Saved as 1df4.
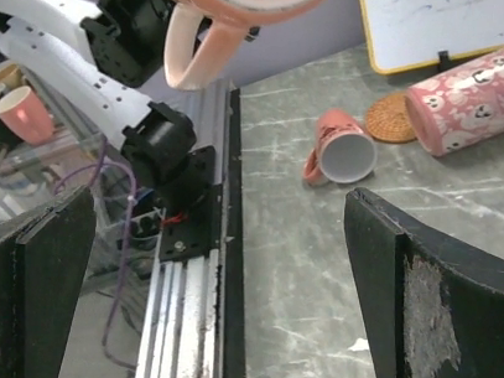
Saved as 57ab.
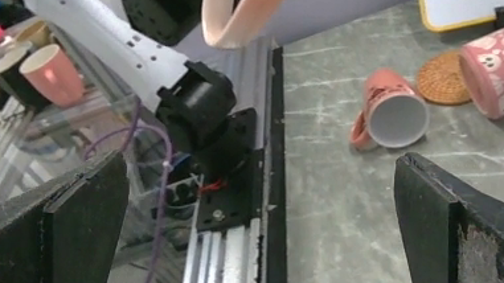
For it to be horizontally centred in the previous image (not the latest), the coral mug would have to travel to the left.
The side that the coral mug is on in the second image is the right.
